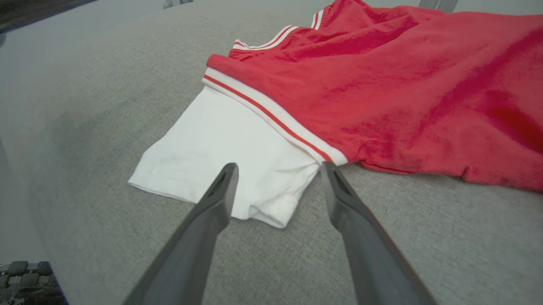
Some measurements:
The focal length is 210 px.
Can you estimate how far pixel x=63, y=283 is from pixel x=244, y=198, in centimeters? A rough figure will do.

13 centimeters

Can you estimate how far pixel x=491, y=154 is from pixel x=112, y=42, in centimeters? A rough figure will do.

48 centimeters

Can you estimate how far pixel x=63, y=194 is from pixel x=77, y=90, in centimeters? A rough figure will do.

16 centimeters

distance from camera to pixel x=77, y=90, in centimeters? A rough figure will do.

25 centimeters

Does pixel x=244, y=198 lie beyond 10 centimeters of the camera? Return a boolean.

true

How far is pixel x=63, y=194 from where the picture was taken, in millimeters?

164 millimeters

